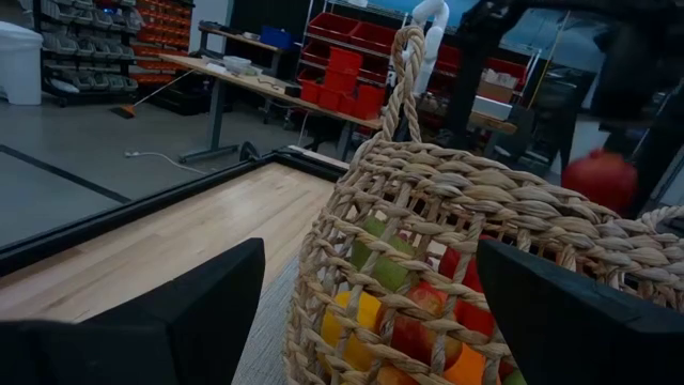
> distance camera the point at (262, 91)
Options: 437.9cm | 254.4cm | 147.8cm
254.4cm
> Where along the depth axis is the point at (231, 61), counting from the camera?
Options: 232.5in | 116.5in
116.5in
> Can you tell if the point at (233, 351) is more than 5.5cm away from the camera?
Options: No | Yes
Yes
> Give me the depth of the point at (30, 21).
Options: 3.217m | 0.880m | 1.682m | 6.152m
3.217m
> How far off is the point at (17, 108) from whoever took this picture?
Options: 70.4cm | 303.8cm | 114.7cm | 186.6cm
303.8cm
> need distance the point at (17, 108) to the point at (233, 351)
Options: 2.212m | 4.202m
4.202m
